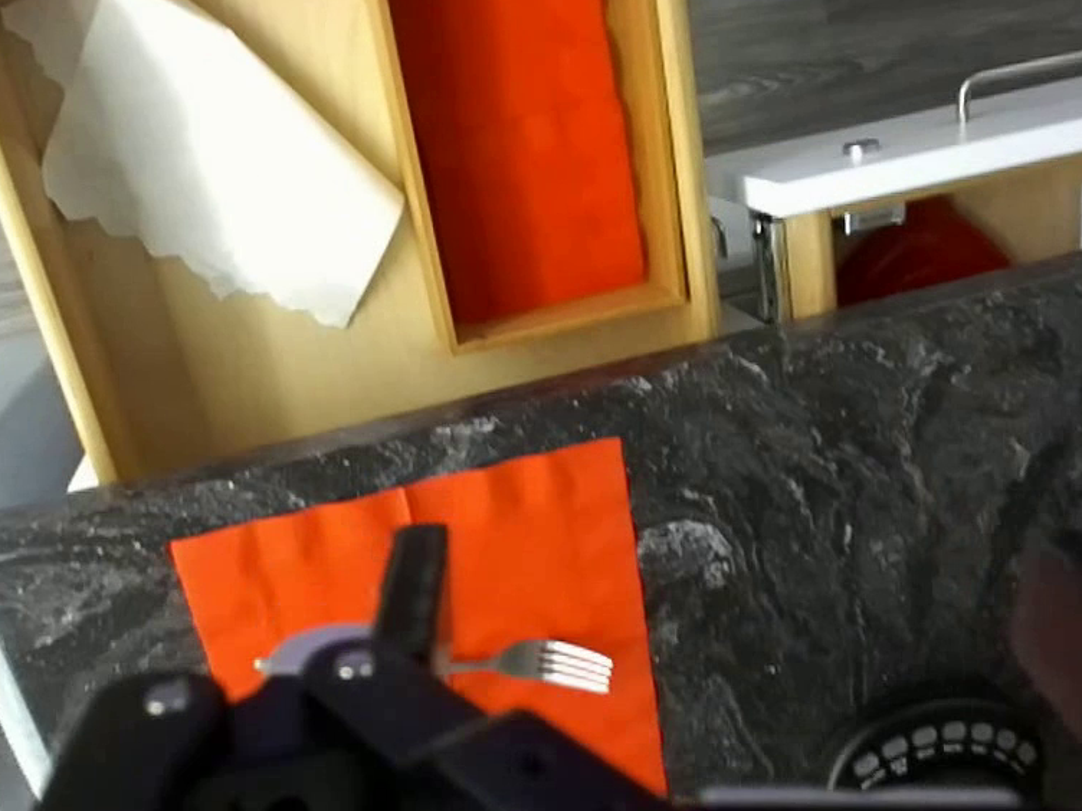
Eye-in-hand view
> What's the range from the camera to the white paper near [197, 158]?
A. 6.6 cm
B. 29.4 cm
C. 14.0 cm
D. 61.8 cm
D
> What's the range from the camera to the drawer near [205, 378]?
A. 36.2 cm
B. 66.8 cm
B
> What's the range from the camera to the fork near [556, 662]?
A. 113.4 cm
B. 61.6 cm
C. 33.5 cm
B
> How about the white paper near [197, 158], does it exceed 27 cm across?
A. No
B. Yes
A
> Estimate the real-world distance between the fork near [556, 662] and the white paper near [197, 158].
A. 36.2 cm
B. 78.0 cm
A
